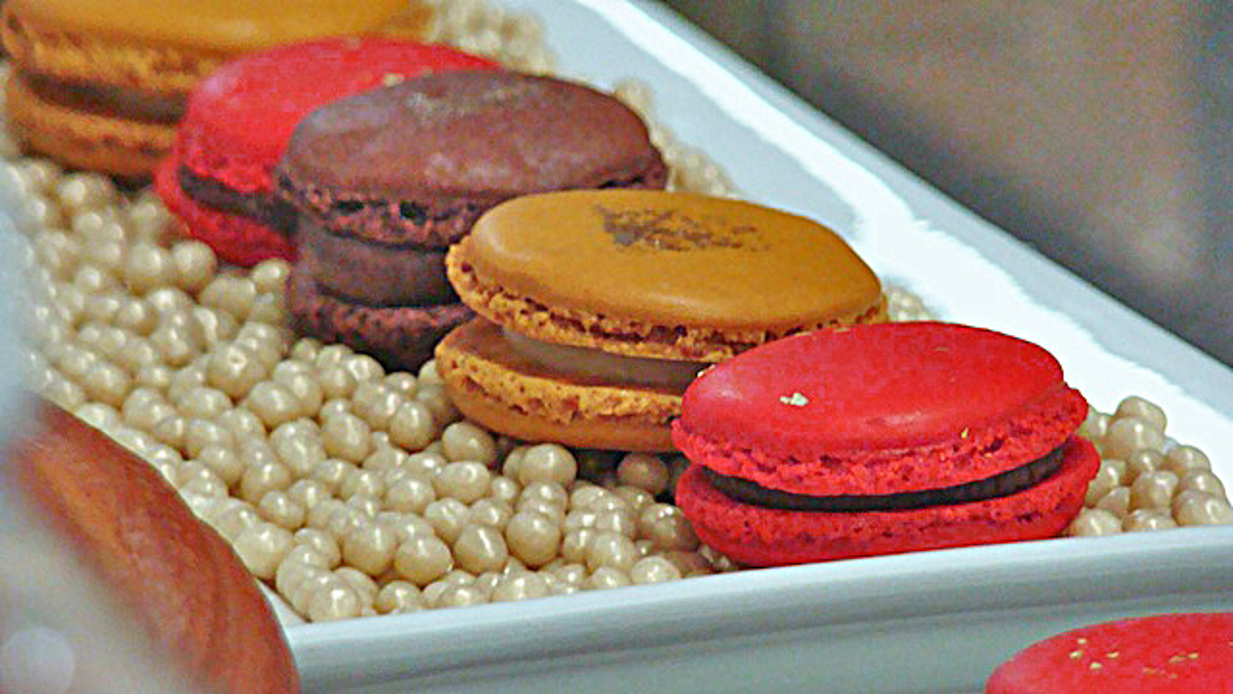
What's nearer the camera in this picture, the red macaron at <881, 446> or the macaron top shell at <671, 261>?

The red macaron is closest.

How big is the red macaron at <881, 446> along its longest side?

That's around 4.0 cm.

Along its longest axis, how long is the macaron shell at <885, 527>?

It's 3.8 cm long.

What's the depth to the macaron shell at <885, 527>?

That's 24.2 cm.

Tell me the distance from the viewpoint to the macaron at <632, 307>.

About 26.8 cm from the camera.

